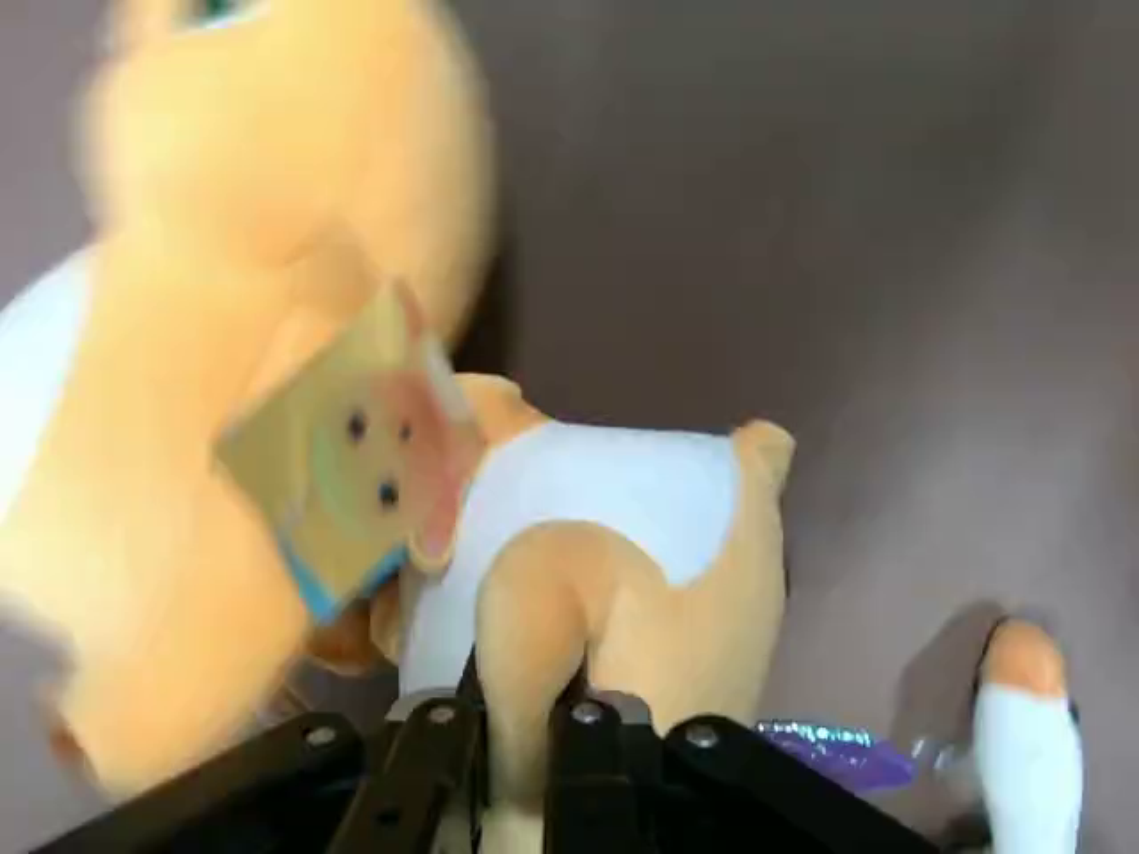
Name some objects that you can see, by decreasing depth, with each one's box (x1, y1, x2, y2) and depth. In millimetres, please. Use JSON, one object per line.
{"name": "purple shiny plastic wrapper", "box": [756, 721, 915, 795], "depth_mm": 373}
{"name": "large orange plush toy", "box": [0, 0, 491, 792], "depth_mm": 155}

